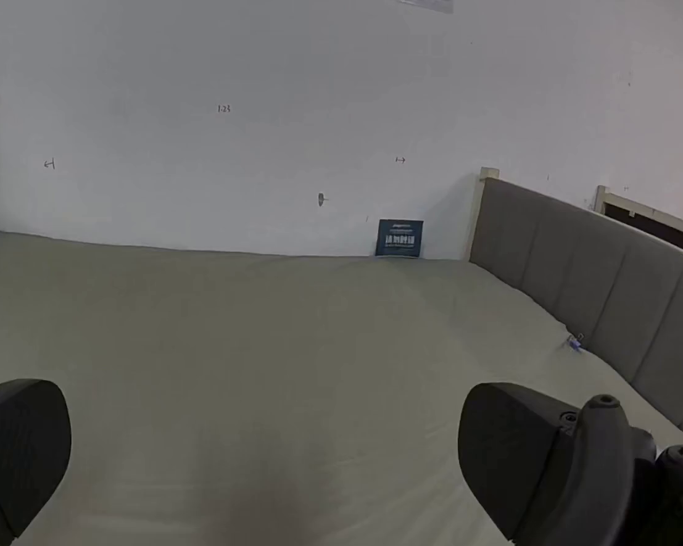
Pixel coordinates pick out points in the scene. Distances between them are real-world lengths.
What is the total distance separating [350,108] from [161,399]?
98.1 centimetres

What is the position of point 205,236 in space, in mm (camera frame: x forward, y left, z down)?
(1111, 456, -116)

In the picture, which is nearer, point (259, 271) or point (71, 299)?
point (71, 299)

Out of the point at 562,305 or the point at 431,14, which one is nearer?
the point at 562,305

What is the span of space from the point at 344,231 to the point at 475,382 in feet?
2.388

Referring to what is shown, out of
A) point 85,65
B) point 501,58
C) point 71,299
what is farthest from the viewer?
point 501,58

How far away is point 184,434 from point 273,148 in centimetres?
88.2

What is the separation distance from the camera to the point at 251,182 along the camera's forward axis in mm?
1076

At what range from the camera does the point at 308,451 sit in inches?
18.17

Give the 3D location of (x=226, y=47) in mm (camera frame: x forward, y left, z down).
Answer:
(879, 335, -692)

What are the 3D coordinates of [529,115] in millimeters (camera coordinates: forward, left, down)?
(1208, -790, -586)

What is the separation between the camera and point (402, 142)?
3.737ft

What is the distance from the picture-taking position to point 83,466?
1.082 feet

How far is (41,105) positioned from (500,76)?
168.3 cm

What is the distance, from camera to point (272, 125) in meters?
1.018

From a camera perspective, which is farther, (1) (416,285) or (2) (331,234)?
(2) (331,234)

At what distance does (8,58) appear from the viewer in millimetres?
660

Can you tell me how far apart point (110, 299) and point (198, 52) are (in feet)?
2.569

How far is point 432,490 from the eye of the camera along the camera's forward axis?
1.393 feet

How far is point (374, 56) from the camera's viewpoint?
99.9cm

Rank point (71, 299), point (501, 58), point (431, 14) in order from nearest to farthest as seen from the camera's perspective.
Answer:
point (71, 299) < point (431, 14) < point (501, 58)

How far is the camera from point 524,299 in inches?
36.24

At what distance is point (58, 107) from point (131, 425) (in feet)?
3.508
